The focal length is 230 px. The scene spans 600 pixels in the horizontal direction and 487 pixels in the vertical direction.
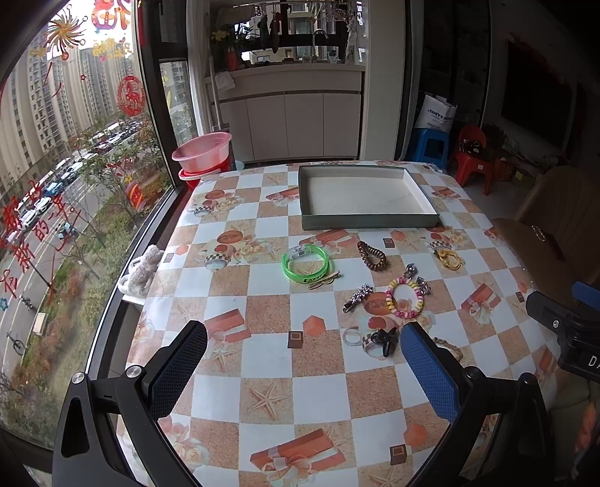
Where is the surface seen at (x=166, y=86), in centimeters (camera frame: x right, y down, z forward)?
(-91.9, -114.5, 104.1)

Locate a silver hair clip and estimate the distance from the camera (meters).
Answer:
[356, 296], 0.331 meters

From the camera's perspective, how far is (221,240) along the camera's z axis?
437 mm

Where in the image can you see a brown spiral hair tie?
(371,256)

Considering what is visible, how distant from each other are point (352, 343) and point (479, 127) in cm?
239.6

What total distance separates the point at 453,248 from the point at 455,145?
6.209 feet

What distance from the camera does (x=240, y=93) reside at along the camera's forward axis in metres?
1.37

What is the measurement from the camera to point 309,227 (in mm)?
440

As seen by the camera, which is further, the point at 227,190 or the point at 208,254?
the point at 227,190

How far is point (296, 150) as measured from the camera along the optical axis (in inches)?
69.86

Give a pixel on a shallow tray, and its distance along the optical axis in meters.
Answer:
[369,221], 0.431 meters

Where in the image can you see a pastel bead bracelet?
(405,298)

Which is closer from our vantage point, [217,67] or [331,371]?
[331,371]

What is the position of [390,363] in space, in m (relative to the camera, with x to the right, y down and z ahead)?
(0.116, 0.141, 0.266)

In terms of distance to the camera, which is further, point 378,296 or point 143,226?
point 143,226

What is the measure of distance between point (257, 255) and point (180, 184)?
1330 millimetres

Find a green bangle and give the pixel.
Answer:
(306, 263)

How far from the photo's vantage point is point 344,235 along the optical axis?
433 millimetres

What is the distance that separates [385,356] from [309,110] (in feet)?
5.76

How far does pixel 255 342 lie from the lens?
296 mm

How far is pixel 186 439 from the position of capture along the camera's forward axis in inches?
7.61

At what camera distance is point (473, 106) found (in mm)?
1462
